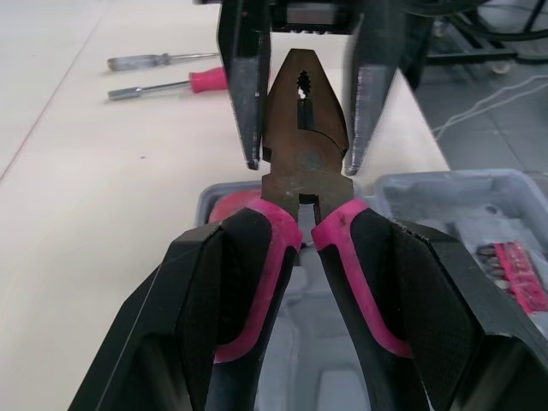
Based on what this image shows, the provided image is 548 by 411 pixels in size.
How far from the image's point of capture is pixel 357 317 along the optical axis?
7.6 centimetres

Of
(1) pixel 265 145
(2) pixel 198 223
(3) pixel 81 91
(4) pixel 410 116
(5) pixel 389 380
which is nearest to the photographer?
(5) pixel 389 380

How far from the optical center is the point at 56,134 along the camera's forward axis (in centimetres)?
33.2

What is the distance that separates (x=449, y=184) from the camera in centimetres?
25.0

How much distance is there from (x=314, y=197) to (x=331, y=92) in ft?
0.135

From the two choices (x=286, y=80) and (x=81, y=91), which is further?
(x=81, y=91)

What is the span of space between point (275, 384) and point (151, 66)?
374 mm

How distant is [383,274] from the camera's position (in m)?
0.077

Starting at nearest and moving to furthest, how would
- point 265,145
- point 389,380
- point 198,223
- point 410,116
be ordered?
point 389,380
point 265,145
point 198,223
point 410,116

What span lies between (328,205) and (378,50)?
49 mm

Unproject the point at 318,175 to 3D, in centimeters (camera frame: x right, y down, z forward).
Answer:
(1.2, -0.8, 9.7)

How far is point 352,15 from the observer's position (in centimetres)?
12.6

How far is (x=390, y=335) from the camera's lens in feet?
0.236

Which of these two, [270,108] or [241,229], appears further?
[270,108]

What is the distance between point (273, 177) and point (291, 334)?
128 millimetres

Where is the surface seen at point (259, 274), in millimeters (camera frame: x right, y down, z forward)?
(-4, 16, 78)

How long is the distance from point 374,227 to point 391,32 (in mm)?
61

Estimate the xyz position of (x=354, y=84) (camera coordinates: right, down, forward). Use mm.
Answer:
(24, -36, 100)

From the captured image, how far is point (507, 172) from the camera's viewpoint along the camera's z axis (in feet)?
0.824

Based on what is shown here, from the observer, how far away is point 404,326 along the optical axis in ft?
0.238

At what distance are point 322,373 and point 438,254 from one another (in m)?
0.140

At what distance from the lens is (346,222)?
85 millimetres

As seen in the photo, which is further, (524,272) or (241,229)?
(524,272)
